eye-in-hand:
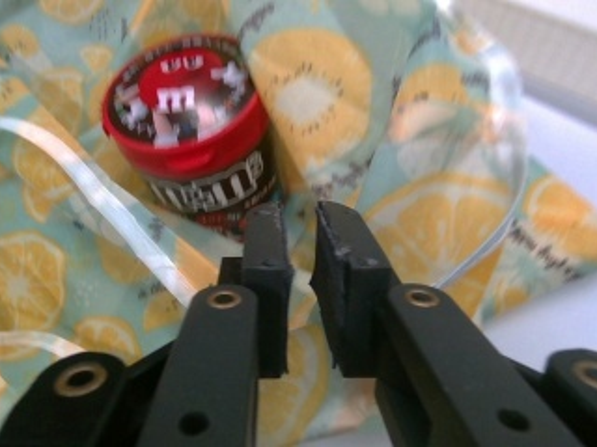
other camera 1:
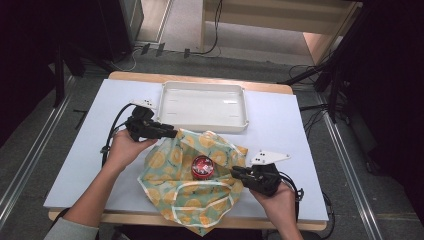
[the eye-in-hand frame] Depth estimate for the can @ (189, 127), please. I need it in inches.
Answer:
approximately 5.4 in
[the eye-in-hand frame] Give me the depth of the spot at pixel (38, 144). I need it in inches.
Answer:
approximately 6.6 in
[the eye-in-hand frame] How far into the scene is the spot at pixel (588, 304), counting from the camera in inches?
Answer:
approximately 6.6 in
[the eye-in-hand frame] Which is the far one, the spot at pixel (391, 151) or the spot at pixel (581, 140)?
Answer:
the spot at pixel (581, 140)
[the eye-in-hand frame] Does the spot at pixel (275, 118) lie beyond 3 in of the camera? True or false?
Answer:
true
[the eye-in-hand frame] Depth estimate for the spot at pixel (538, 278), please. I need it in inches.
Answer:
approximately 6.5 in
